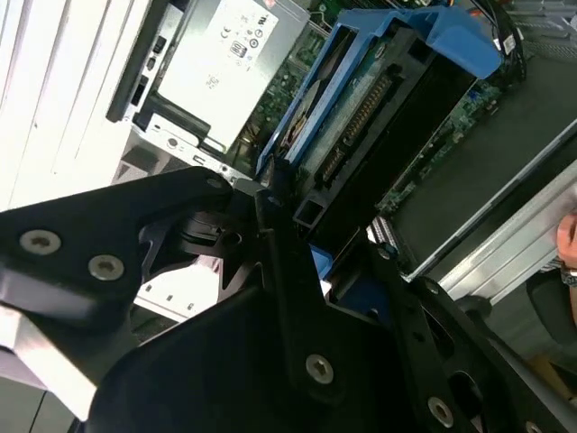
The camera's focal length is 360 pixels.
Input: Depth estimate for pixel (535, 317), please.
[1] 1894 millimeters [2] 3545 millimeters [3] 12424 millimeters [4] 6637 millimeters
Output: [1]
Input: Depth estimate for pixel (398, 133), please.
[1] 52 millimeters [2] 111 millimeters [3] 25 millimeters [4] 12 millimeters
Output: [2]
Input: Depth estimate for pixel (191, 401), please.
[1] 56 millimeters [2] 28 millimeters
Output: [1]
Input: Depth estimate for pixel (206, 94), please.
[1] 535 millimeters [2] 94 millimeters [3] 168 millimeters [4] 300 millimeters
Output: [4]
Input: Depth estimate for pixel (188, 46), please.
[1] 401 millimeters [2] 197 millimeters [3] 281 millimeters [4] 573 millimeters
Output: [3]
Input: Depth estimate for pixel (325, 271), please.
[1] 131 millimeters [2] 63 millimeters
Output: [1]
